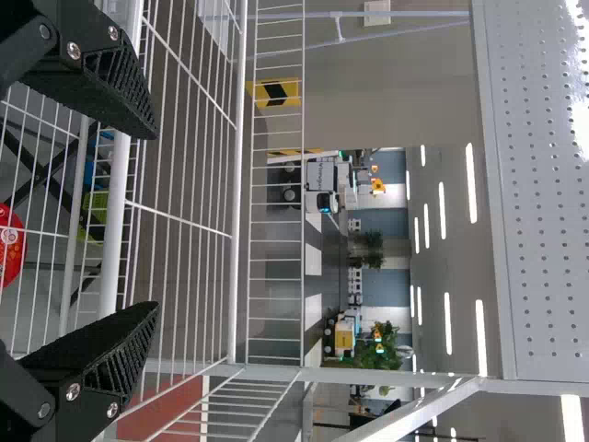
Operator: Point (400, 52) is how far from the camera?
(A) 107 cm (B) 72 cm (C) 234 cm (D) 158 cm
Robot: D
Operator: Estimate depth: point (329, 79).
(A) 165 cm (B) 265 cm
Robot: A
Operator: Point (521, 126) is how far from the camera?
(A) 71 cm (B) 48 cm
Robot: B
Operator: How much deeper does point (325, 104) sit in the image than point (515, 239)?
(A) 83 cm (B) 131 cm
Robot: B
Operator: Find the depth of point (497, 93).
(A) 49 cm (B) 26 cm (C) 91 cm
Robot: A
